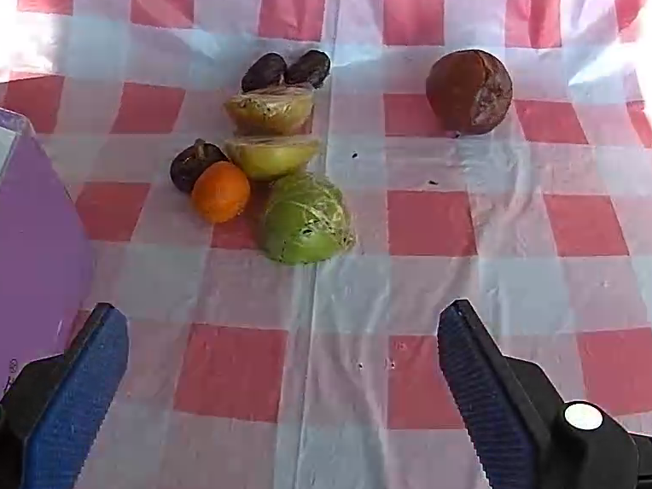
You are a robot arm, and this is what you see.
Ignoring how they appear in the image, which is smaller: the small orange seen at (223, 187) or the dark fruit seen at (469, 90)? The small orange.
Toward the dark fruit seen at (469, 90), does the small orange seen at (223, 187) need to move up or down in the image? Up.
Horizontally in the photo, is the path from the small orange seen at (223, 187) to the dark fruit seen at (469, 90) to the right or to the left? Right.
